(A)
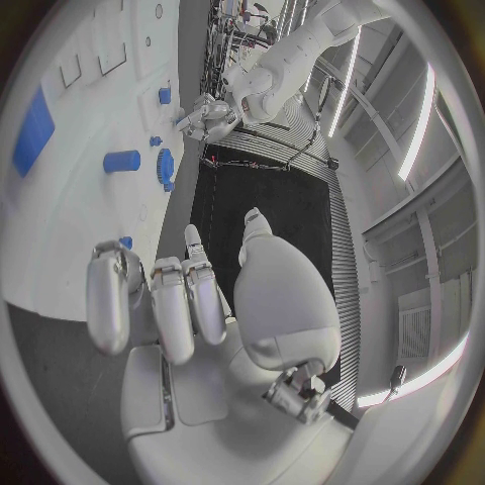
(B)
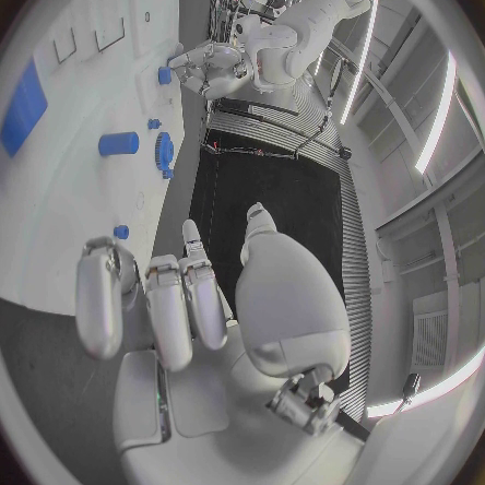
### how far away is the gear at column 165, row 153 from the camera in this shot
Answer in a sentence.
I'd estimate 23.3 centimetres.

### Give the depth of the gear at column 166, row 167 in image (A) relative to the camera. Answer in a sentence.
That's 23.7 centimetres.

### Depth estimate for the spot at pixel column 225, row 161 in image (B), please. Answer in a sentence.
I'd say 100.5 centimetres.

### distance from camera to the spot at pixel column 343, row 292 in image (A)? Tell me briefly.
Roughly 116.7 centimetres.

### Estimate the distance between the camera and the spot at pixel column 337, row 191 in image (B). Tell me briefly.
126.5 centimetres.

